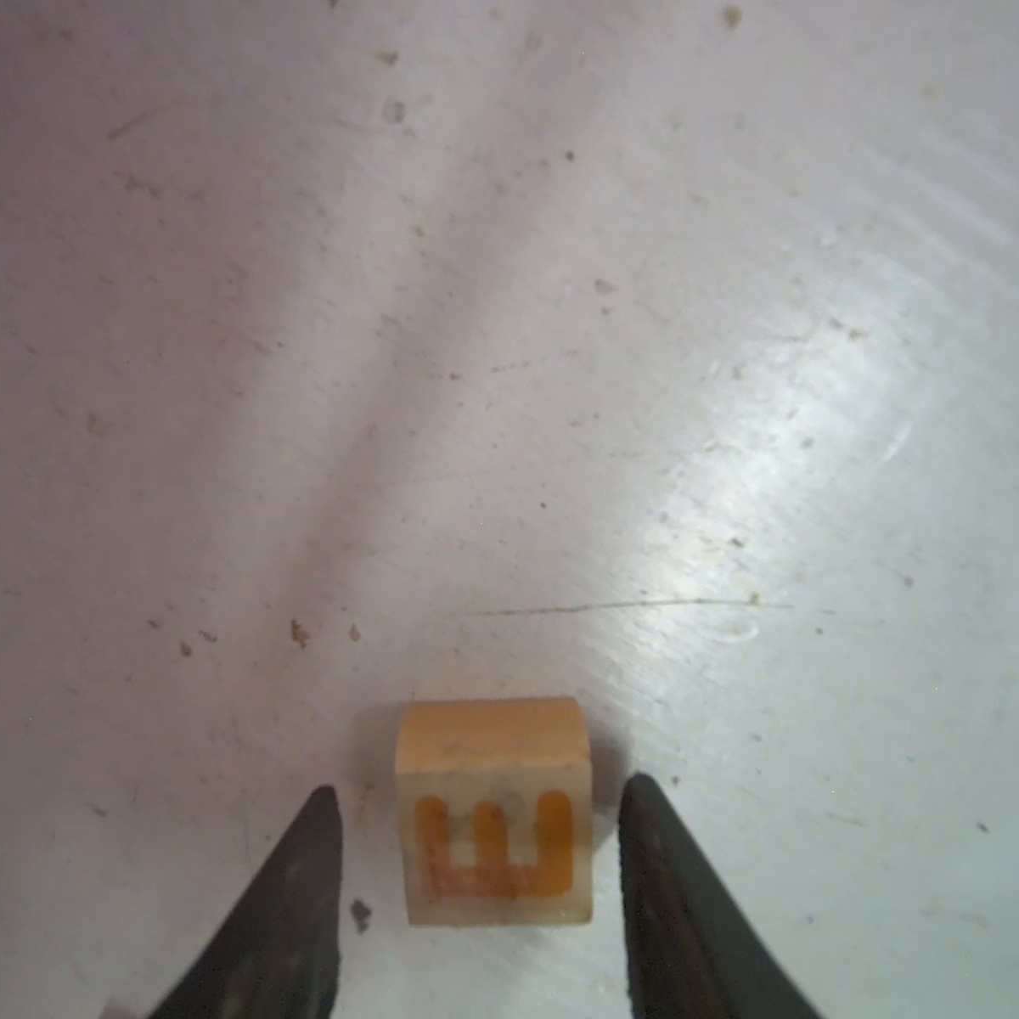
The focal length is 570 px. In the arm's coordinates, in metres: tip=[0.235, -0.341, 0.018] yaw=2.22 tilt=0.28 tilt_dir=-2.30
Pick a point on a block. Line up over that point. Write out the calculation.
Block: pixel (492, 762)
Going straight down, the gripper lands at: (459, 823)
Offset right in the image ≈ 0.006 m
Offset up in the image ≈ 0.016 m
Image right, in the arm's axes = (cos(yaw), sin(yaw)) = (cos(2.22), sin(2.22)) = (-0.605, 0.797)
Image up, in the arm's axes = (-sin(yaw), cos(yaw)) = (-0.797, -0.605)
Move = offset right * image right + offset up * image up = 0.006 * (-0.605, 0.797) + 0.016 * (-0.797, -0.605) = (-0.016, -0.005) m
Goal = tip + move = (0.235, -0.341) + (-0.016, -0.005) = (0.219, -0.346) m
Length of the move = sqrt((-0.016)^2 + (-0.005)^2) = 0.017 m
Lined up to begin with (within 0.02 m)? 0.017 < 0.02, so yes
